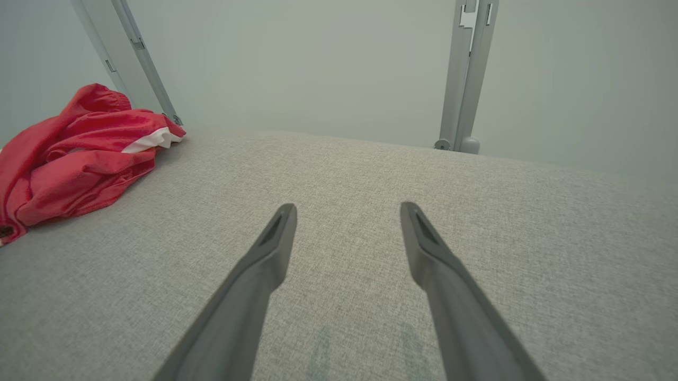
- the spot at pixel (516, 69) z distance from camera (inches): 19
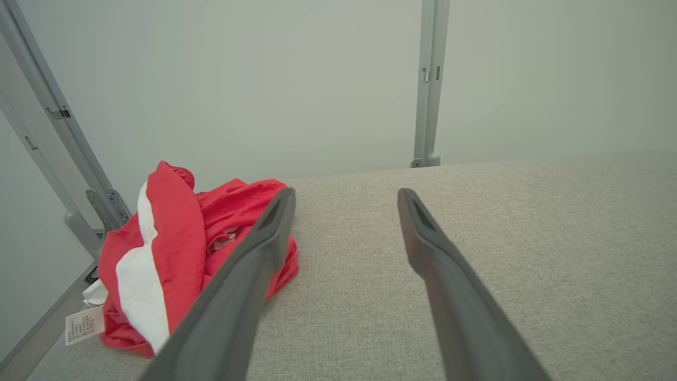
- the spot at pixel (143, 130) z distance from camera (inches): 28
